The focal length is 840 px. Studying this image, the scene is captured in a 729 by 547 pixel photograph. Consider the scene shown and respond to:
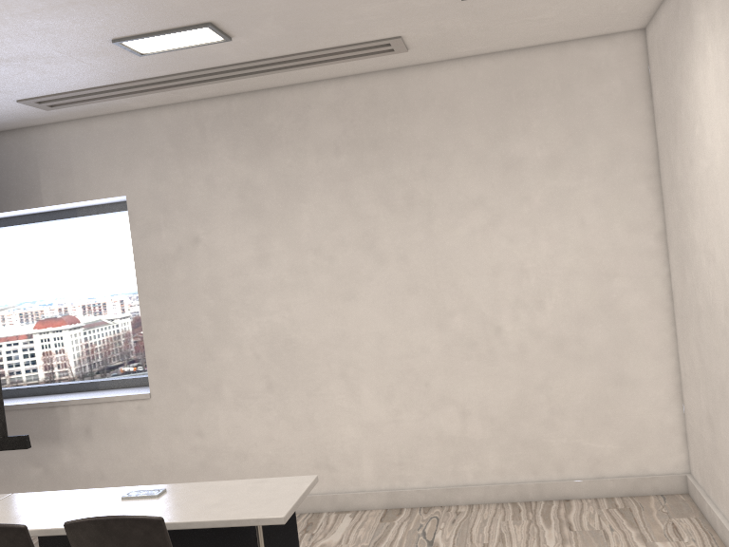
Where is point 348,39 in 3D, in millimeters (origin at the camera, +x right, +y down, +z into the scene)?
(-88, -1303, 4709)

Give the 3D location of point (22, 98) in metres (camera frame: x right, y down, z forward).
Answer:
(-2.11, -1.08, 5.15)

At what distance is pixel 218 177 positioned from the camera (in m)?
5.83

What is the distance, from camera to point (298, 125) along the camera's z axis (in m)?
5.72

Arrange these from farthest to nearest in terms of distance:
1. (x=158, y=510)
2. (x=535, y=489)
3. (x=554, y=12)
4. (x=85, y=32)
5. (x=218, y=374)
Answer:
1. (x=218, y=374)
2. (x=535, y=489)
3. (x=554, y=12)
4. (x=85, y=32)
5. (x=158, y=510)

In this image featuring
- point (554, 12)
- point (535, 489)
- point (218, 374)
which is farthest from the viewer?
point (218, 374)

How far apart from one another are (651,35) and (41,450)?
5.05 m

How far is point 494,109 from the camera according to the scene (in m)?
5.50

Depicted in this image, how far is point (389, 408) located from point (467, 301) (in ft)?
2.95

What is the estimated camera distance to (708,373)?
15.0 feet

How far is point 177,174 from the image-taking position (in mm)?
5880

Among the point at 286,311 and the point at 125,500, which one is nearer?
the point at 125,500

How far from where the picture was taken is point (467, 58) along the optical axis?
5.52 m

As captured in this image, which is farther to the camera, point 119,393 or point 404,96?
point 119,393

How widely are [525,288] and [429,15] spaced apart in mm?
1936

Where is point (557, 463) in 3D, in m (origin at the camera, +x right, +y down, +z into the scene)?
(1.26, 1.24, 5.52)

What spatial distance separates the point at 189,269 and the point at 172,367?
72 cm

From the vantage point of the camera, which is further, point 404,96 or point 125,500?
point 404,96

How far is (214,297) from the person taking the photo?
5870 millimetres

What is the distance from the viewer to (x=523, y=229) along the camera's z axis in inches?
217

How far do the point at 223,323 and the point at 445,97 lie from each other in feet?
7.08

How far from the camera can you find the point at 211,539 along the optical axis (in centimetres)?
378

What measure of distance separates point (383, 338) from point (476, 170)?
4.17ft
